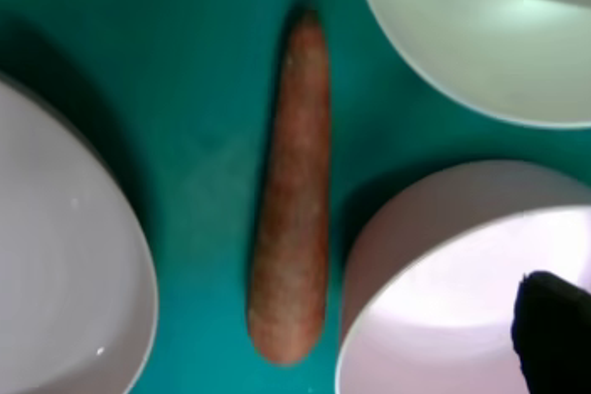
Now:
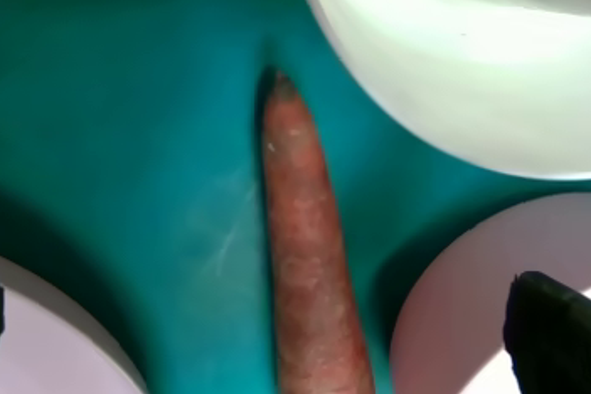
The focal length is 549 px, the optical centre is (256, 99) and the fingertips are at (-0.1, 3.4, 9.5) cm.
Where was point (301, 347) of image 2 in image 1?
[277, 232]
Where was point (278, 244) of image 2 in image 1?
[277, 146]
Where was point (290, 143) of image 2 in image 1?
[306, 63]
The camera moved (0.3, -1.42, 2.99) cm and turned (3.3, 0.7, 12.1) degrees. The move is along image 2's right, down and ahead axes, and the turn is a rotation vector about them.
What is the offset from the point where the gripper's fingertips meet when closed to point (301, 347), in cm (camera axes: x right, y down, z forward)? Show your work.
Match in image 1: (277, 232)
Lens distortion: small
Corrected for the turn = (277, 232) rotated by (-3.3, -0.7, -12.1) degrees = (302, 259)
Disparity in y = 259 - 347 = -88 px
Pixels from centre = 259 - 99 = 160 px
Depth = (focal length * move down - pixels from centre * move ahead) / disparity = (549 * (-1.42) - 160 * 2.99) / (-88) = (-779.58 - 478.4) / (-88) = -1257.98 / (-88) = 14.3 cm
Right of the camera = (x - centre x) * depth / focal length = (301 - 256) * 14.3 / 549 = 1.2 cm
Down from the camera = (y - centre y) * depth / focal length = (347 - 99) * 14.3 / 549 = 6.5 cm
From the fingertips = (right, down, depth) - fingertips = (1.2, 6.5, 14.3) - (-0.1, 3.4, 9.5) = (1.3, 3.1, 4.8) cm
Between the fingers? no
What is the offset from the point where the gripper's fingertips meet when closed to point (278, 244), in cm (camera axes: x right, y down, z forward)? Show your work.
Match in image 1: (277, 146)
Lens distortion: small
Corrected for the turn = (277, 146) rotated by (-3.3, -0.7, -12.1) degrees = (283, 173)
Disparity in y = 173 - 244 = -71 px
Pixels from centre = 173 - 99 = 74 px
Depth = (focal length * move down - pixels from centre * move ahead) / disparity = (549 * (-1.42) - 74 * 2.99) / (-71) = (-779.58 - 221.26) / (-71) = -1000.84 / (-71) = 14.1 cm
Right of the camera = (x - centre x) * depth / focal length = (278 - 256) * 14.1 / 549 = 0.6 cm
Down from the camera = (y - centre y) * depth / focal length = (244 - 99) * 14.1 / 549 = 3.7 cm
From the fingertips = (right, down, depth) - fingertips = (0.6, 3.7, 14.1) - (-0.1, 3.4, 9.5) = (0.7, 0.3, 4.6) cm
Between the fingers? no
